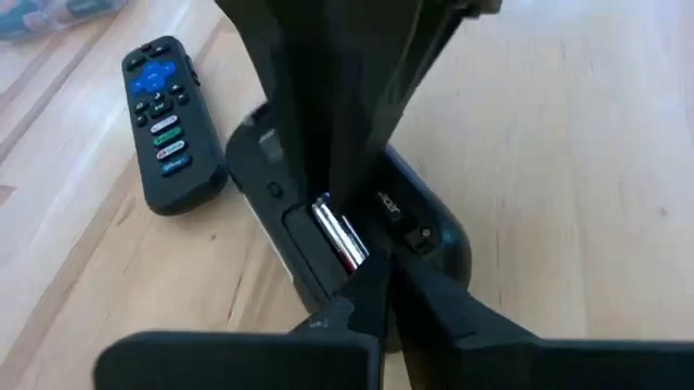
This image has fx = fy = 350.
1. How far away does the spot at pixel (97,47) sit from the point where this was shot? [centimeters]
23.4 centimetres
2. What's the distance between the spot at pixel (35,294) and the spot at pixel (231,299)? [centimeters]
9.4 centimetres
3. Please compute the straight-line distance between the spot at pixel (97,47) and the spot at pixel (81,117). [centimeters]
6.5 centimetres
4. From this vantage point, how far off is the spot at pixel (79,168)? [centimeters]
18.2 centimetres
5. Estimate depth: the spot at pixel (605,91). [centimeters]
13.8 centimetres
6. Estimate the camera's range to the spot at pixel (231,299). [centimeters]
13.1 centimetres
